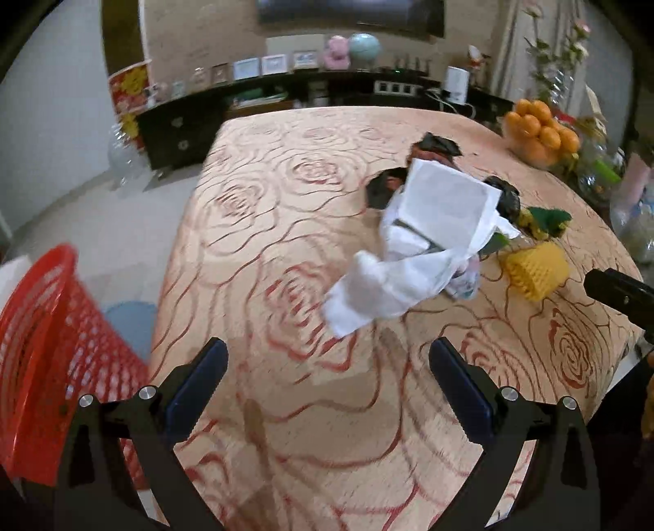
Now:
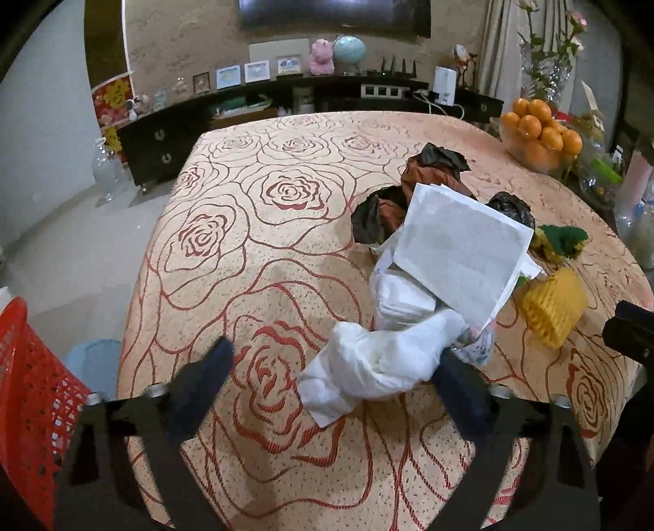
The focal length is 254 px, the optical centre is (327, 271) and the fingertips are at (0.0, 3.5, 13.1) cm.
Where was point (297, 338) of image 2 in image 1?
[320, 274]
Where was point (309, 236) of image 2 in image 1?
[330, 203]
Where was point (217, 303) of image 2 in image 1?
[253, 250]
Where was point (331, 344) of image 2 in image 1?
[350, 269]
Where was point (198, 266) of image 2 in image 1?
[235, 224]
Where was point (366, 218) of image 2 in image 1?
[376, 190]
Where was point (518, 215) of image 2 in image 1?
[504, 193]
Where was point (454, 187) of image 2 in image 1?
[446, 164]
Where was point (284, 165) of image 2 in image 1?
[306, 149]
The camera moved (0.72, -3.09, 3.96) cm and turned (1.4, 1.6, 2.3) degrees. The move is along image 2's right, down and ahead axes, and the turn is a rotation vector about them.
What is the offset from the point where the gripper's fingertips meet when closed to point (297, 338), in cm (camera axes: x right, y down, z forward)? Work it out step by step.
In image 1: (320, 274)
Lens distortion: small
With the camera's turn undone = (320, 274) rotated by (-1.4, -1.6, -2.3) degrees = (313, 281)
Disparity in y = 281 − 338 = -57 px
Pixels from centre = 281 − 271 = 10 px
Depth = (focal length × move down − pixels from centre × move ahead) ÷ disparity = (254 × (-3.09) − 10 × 3.96) ÷ (-57) = (-784.86 − 39.6) ÷ (-57) = -824.46 ÷ (-57) = 14.5 cm
Right of the camera = (x − centre x) × depth ÷ focal length = (297 − 327) × 14.5 ÷ 254 = -1.7 cm
Down from the camera = (y − centre y) × depth ÷ focal length = (338 − 271) × 14.5 ÷ 254 = 3.8 cm
Offset = (right, down, depth) − fingertips = (-1.7, 3.8, 14.5) − (0.0, 3.5, 13.1) = (-1.7, 0.3, 1.4) cm
Would closing now pinch that exact spot? maybe
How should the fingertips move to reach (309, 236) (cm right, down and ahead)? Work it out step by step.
In image 1: (330, 203)
Lens distortion: too large to triangulate
Estimated depth ≈ 19.6 cm
Right of the camera = (x − centre x) × depth ÷ focal length = (309 − 327) × 19.6 ÷ 254 = -1.4 cm
Down from the camera = (y − centre y) × depth ÷ focal length = (236 − 271) × 19.6 ÷ 254 = -2.7 cm
Offset = (right, down, depth) − fingertips = (-1.4, -2.7, 19.6) − (0.0, 3.5, 13.1) = (-1.4, -6.2, 6.5) cm
Would closing now pinch that exact spot? no
